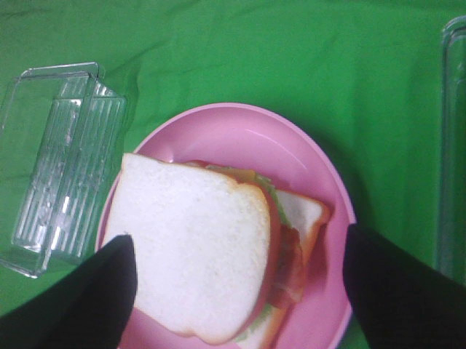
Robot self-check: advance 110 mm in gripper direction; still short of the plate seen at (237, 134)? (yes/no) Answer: Yes
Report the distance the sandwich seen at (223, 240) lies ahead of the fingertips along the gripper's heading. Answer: Looks like 9.1 cm.
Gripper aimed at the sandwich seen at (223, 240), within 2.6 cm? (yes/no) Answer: No
